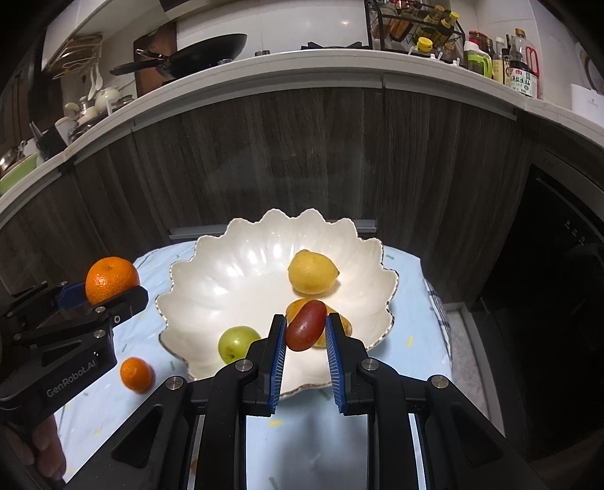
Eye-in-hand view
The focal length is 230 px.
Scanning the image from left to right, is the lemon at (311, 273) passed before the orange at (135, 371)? No.
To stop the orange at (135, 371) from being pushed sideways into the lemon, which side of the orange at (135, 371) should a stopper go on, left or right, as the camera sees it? Right.
